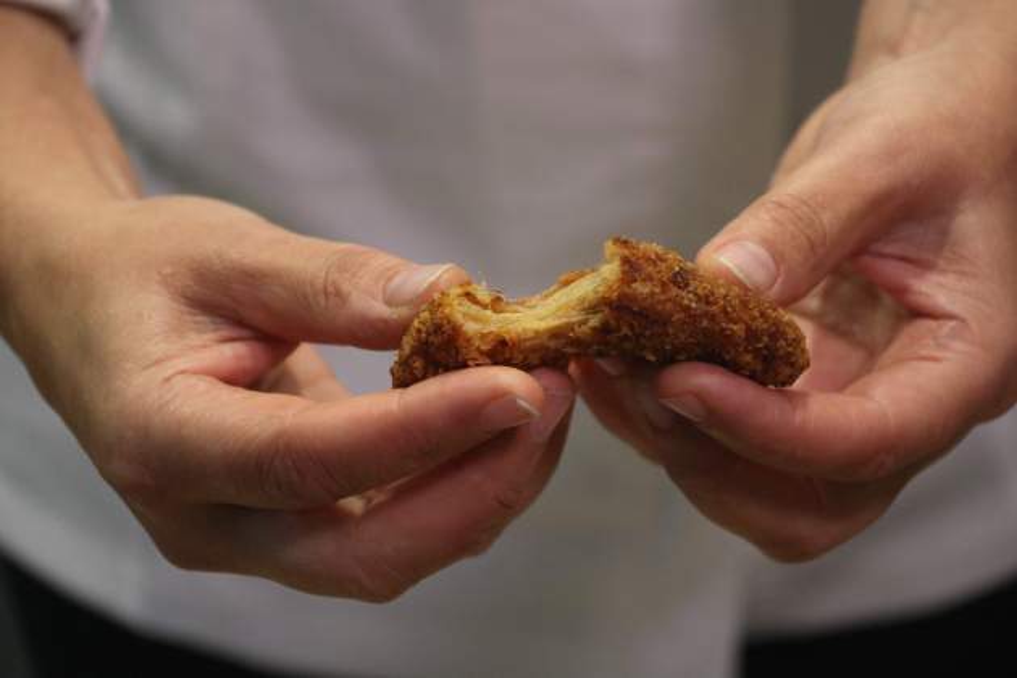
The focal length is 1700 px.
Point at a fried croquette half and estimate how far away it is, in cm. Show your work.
Pixel: (609, 322)
Opposite edges: (409, 328), (790, 318)
Span in the image = sqrt((790 - 409)^2 + (328 - 318)^2) = 381 px
Physical span ≈ 8.5 cm
Depth = focal length * physical span / span in the image = 1700 * 8.5 / 381 = 37.9 cm
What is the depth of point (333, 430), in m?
0.37
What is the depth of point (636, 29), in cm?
49.0
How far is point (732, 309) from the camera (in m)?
0.38
